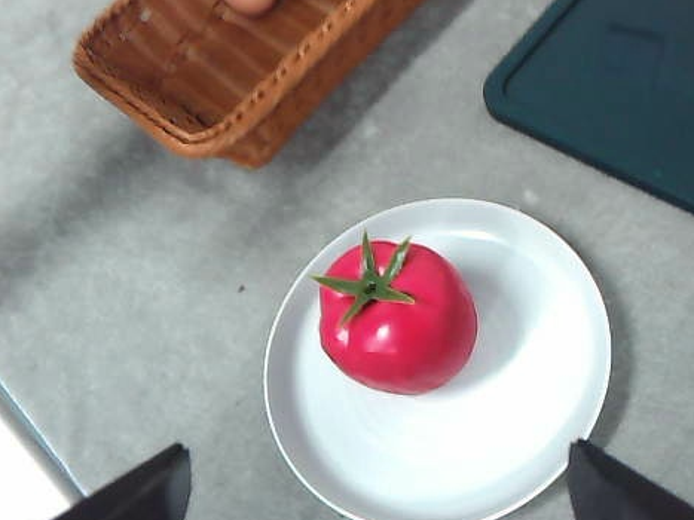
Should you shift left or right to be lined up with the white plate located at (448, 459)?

right

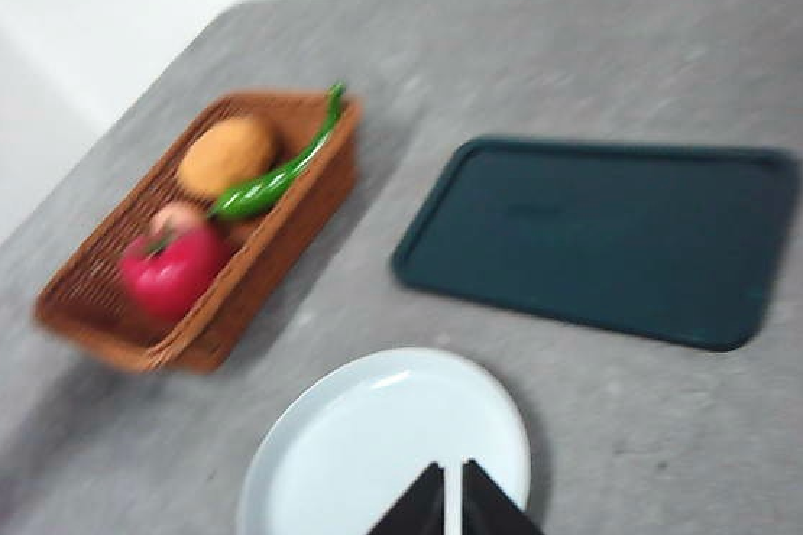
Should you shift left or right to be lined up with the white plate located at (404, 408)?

left

